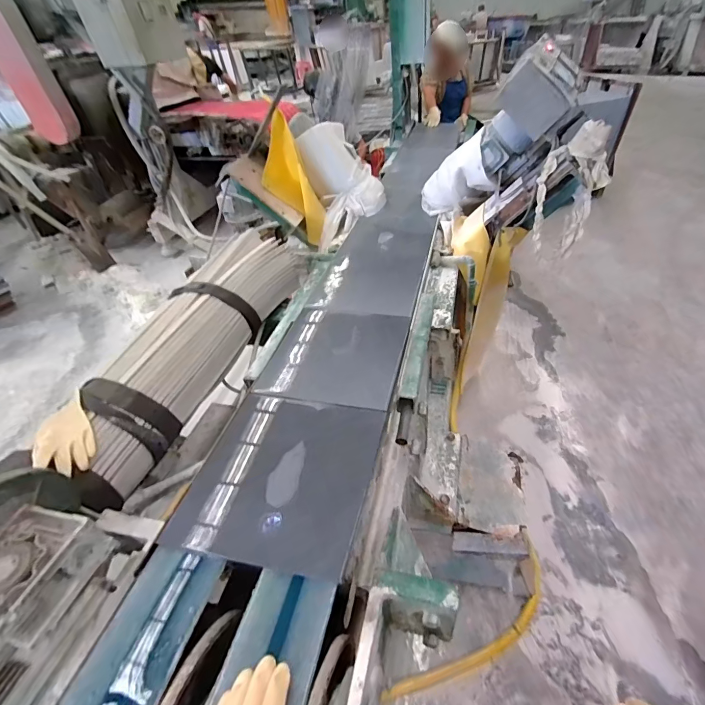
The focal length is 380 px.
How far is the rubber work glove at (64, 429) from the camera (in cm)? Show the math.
Opposite edges: (70, 399), (70, 477)
Real size ≈ 16.9 cm
Apparent size = 477 - 399 = 78 px
Distance from the camera = focal length × real size / apparent size = 380 × 16.9 / 78 = 82.3 cm
